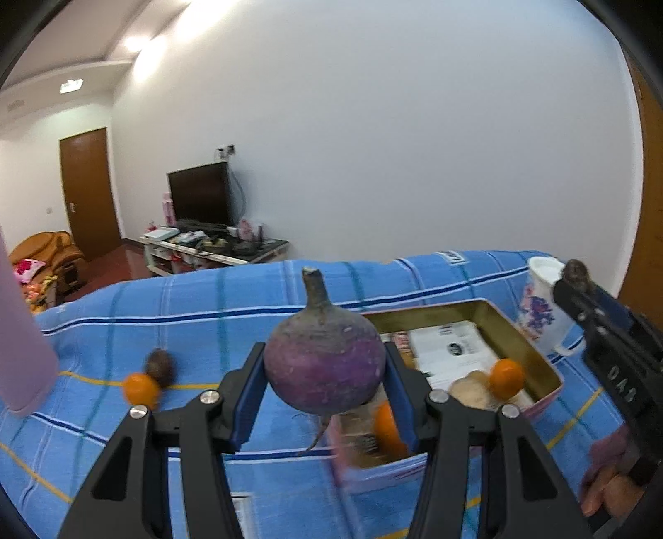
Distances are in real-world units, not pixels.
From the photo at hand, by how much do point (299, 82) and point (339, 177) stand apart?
0.624 metres

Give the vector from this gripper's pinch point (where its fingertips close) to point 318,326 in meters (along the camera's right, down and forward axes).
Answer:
(-0.002, -0.019, -0.037)

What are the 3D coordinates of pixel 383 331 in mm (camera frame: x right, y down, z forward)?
(64, 51, 262)

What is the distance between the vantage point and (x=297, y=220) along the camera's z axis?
1.480 meters

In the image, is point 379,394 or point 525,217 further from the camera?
point 525,217

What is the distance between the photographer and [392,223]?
1.221 meters

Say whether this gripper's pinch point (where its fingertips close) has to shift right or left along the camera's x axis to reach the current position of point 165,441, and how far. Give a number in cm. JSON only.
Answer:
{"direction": "left", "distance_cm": 5.3}

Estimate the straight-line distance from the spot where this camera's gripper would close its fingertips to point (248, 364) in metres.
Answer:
0.047

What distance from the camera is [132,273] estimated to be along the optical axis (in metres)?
2.266

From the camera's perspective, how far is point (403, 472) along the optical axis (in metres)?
0.117

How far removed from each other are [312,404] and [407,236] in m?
1.232

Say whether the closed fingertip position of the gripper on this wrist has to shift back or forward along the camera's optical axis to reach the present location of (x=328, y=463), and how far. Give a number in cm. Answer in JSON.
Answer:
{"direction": "forward", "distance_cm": 2.3}

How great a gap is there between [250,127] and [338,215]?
832 millimetres

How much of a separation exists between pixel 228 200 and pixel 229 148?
38.4cm

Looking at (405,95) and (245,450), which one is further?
(405,95)

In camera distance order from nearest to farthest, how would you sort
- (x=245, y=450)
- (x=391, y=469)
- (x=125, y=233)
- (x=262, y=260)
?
1. (x=391, y=469)
2. (x=245, y=450)
3. (x=262, y=260)
4. (x=125, y=233)

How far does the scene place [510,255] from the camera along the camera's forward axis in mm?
341

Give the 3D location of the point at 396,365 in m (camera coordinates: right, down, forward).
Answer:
(0.029, 0.033, 0.097)

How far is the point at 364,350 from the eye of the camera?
92 mm

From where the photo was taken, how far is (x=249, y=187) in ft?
5.062

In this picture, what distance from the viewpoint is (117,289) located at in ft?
0.864

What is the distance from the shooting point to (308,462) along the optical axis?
6.03 inches

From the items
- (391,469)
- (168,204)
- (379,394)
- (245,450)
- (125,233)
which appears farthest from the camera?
(125,233)

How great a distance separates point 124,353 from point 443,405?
315 millimetres

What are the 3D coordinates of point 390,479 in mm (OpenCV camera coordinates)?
(42, 124, 122)

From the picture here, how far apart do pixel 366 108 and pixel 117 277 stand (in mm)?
2935
